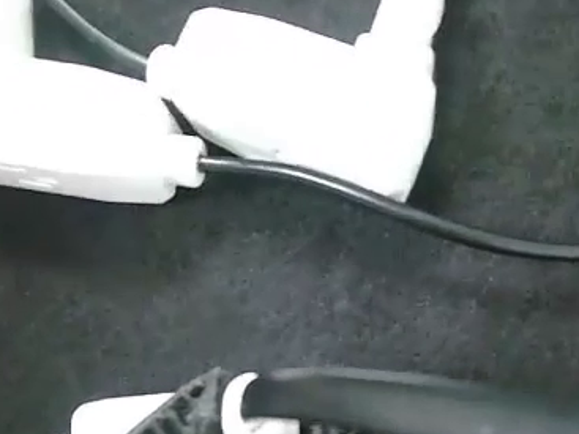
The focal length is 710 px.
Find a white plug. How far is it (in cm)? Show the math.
Pixel: (275, 90)
Endpoints: (179, 37), (432, 69)
Size in the image = √((432 - 179)² + (69 - 37)²) = 255 px
Actual size ≈ 4.7 cm
Depth = focal length · actual size / size in the image = 710 · 4.7 / 255 = 13.1 cm
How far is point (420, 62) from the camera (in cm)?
12.9
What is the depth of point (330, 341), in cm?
15.0
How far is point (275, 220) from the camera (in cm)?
15.2
